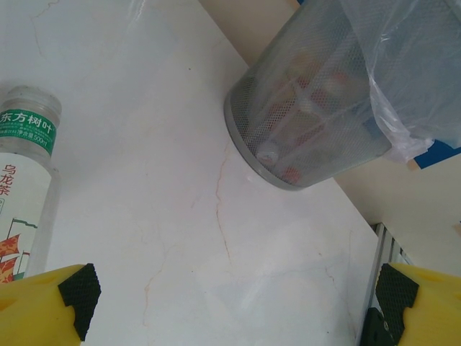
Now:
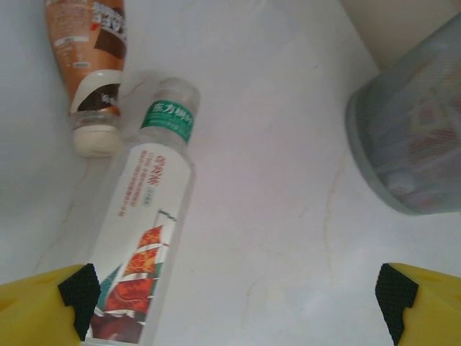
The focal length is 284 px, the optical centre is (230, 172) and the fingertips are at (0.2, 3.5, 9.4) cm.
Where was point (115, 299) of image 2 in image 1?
out of view
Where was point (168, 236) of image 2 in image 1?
[28, 244]
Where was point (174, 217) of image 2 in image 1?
[34, 224]
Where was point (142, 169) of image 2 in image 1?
out of view
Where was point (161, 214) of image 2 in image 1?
[16, 223]
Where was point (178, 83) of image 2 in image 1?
[29, 91]
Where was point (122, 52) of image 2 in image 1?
out of view
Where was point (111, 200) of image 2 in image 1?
out of view
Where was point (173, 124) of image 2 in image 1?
[26, 132]
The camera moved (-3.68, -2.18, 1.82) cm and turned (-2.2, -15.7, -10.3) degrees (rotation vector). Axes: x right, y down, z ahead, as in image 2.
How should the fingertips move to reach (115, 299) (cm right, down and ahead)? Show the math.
In image 1: out of view, so can't triangulate
Depth by eye ≈ 14.7 cm
Right of the camera = (x − centre x) × depth ÷ focal length = (115 − 230) × 14.7 ÷ 284 = -6.0 cm
Down from the camera = (y − centre y) × depth ÷ focal length = (299 − 172) × 14.7 ÷ 284 = 6.6 cm
From the fingertips = (right, down, depth) − fingertips = (-6.0, 6.6, 14.7) − (0.2, 3.5, 9.4) = (-6.2, 3.1, 5.3) cm
Would the fingertips close on that exact spot? no
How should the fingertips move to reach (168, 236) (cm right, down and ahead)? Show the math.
In image 1: (28, 244)
Lens distortion: small
Corrected for the turn = (28, 244) rotated by (2.2, 15.7, 10.3) degrees = (122, 198)
Parallax in x = 122 − 168 = -46 px
Pixels from centre = 122 − 230 = -108 px
Depth = (focal length × move right − pixels from centre × move ahead) ÷ parallax = (284 × (-3.68) − (-108) × 1.82) ÷ (-46) = (-1045.12 − (-196.56)) ÷ (-46) = -848.56 ÷ (-46) = 18.4 cm
Right of the camera = (x − centre x) × depth ÷ focal length = (168 − 230) × 18.4 ÷ 284 = -4.0 cm
Down from the camera = (y − centre y) × depth ÷ focal length = (236 − 172) × 18.4 ÷ 284 = 4.1 cm
From the fingertips = (right, down, depth) − fingertips = (-4.0, 4.1, 18.4) − (0.2, 3.5, 9.4) = (-4.2, 0.6, 9.0) cm
Would the fingertips close on that exact spot? no
